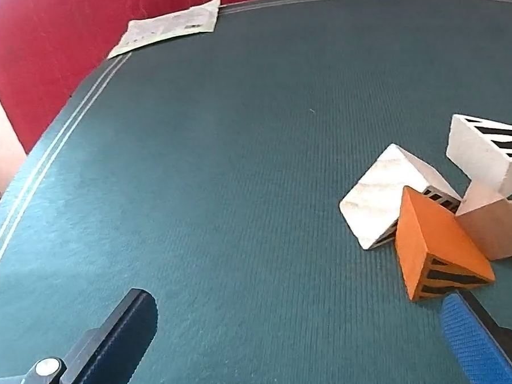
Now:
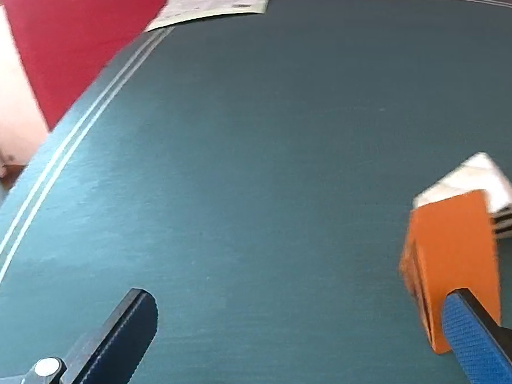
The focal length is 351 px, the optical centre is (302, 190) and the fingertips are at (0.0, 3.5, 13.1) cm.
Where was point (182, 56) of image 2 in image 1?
[140, 79]
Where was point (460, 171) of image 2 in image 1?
[375, 167]
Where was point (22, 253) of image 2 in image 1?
[3, 268]
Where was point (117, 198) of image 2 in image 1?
[79, 214]
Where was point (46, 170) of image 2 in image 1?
[21, 194]
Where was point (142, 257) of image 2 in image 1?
[101, 262]
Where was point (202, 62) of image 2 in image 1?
[159, 83]
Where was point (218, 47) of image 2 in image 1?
[173, 67]
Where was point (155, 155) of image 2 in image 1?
[115, 172]
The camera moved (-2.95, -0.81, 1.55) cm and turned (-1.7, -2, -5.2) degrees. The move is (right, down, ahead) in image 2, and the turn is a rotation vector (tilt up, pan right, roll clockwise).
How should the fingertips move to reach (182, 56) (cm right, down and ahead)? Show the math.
Same point in image 1: (140, 79)
Lens distortion: too large to triangulate
Estimated depth ≈ 29.4 cm
Right of the camera ≈ -11.1 cm
Down from the camera ≈ -12.4 cm
Offset = (right, down, depth) − fingertips = (-11.1, -12.4, 29.4) − (0.0, 3.5, 13.1) = (-11.1, -15.9, 16.3) cm
Between the fingers? no
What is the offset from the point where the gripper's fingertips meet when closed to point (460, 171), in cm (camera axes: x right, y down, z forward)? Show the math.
Same point in image 1: (375, 167)
Lens distortion: too large to triangulate
Estimated depth ≈ 14.4 cm
Right of the camera ≈ 7.0 cm
Down from the camera ≈ -0.8 cm
Offset = (right, down, depth) − fingertips = (7.0, -0.8, 14.4) − (0.0, 3.5, 13.1) = (7.0, -4.3, 1.3) cm
Between the fingers? no
